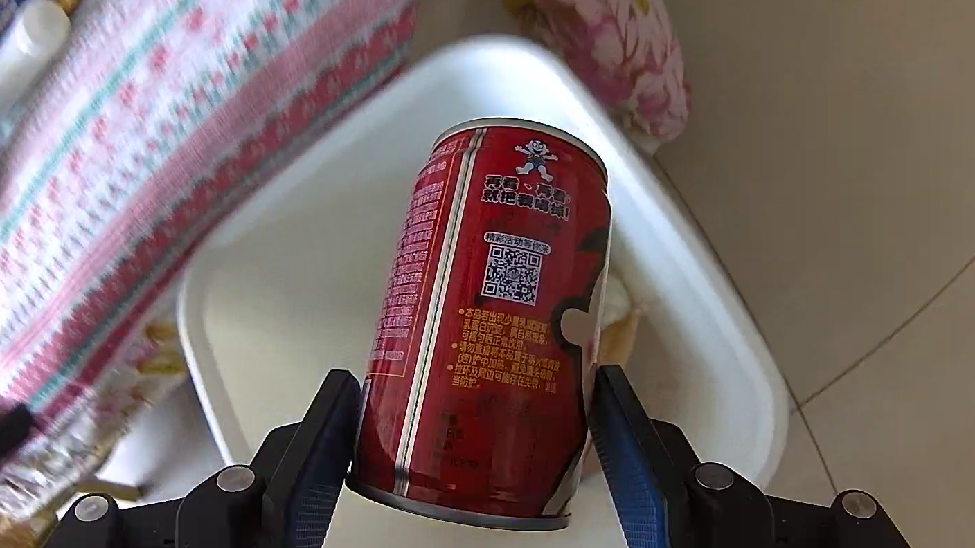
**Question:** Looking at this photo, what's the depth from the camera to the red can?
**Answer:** 3.5 inches

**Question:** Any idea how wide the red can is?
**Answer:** 1.9 inches

